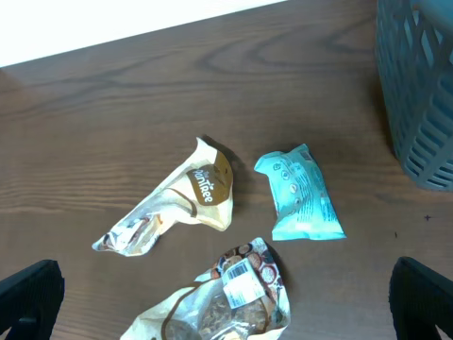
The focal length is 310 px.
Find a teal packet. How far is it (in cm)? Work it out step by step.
Pixel: (299, 193)
Opposite edges: (286, 152), (309, 239)
Apparent span = √((309 − 286)² + (239 − 152)²) = 90 px
Real span ≈ 10.6 cm
Depth = focal length × real span / apparent span = 310 × 10.6 / 90 = 36.5 cm
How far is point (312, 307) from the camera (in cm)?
34.1
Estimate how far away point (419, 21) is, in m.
0.193
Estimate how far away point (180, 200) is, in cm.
38.1
